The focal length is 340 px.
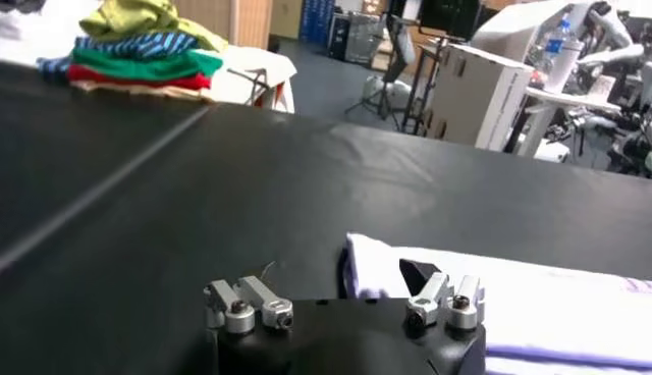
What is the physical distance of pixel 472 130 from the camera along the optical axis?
1361 mm

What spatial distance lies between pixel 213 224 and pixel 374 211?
0.167 m

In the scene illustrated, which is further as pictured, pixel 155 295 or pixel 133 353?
pixel 155 295

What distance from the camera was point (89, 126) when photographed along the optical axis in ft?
1.402

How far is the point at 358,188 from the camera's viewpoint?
15.90 inches

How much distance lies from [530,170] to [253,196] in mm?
458

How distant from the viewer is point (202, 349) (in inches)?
7.87

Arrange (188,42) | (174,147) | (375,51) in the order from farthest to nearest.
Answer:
(375,51) > (188,42) > (174,147)

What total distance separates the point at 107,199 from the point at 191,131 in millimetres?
181

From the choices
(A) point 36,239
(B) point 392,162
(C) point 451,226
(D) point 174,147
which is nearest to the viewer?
(A) point 36,239

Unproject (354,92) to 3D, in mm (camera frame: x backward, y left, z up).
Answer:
(-4173, -342, 1201)

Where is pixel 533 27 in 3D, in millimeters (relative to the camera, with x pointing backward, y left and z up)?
(-2099, -1311, 1023)

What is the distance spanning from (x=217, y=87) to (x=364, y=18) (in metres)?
5.527

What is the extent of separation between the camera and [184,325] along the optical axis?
21.2 centimetres

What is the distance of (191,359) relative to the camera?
0.634 ft

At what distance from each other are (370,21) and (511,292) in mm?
5901

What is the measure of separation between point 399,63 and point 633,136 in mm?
2223

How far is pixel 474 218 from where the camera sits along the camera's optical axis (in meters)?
0.387

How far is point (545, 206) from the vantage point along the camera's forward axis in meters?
0.444

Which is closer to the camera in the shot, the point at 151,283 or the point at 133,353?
the point at 133,353

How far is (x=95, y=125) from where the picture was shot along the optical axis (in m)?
0.433

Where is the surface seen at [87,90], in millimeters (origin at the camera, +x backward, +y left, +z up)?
(-538, 389, 160)

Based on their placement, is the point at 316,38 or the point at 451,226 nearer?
the point at 451,226
